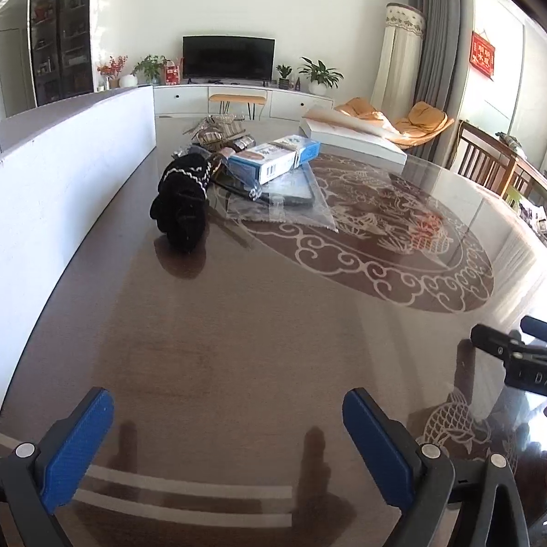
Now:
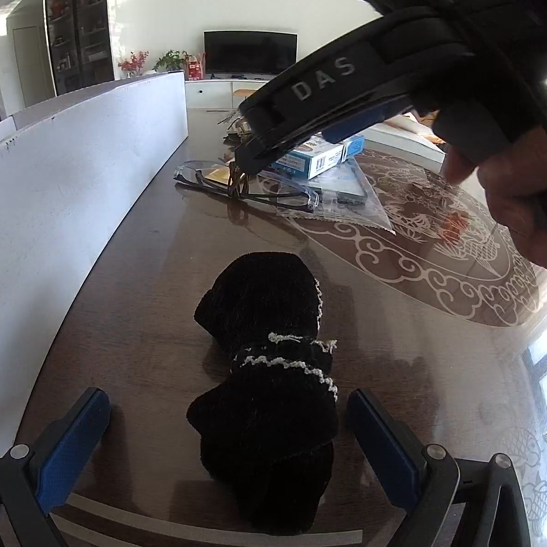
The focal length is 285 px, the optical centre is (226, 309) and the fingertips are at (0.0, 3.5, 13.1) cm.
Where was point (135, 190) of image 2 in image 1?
[105, 198]
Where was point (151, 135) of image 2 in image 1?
[120, 148]
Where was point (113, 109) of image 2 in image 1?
[88, 126]
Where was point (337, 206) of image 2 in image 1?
[283, 209]
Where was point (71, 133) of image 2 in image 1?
[51, 149]
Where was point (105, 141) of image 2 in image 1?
[79, 155]
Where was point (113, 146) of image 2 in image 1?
[87, 159]
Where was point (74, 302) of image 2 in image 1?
[51, 296]
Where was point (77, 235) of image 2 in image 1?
[52, 240]
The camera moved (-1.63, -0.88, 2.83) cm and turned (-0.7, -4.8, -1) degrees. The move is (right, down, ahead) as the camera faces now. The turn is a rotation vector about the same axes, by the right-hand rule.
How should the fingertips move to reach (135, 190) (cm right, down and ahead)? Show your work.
Match in image 1: (105, 198)
Lens distortion: too large to triangulate
Estimated depth ≈ 22.5 cm
Right of the camera ≈ -7.9 cm
Down from the camera ≈ -10.4 cm
Offset = (right, down, depth) - fingertips = (-7.9, -10.4, 22.5) - (0.0, 3.5, 13.1) = (-7.9, -13.9, 9.4) cm
Between the fingers? no
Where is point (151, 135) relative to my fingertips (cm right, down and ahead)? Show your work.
Match in image 1: (120, 148)
Lens distortion: too large to triangulate
Estimated depth ≈ 23.0 cm
Right of the camera ≈ -7.2 cm
Down from the camera ≈ -16.7 cm
Offset = (right, down, depth) - fingertips = (-7.2, -16.7, 23.0) - (0.0, 3.5, 13.1) = (-7.2, -20.2, 9.9) cm
Between the fingers? no
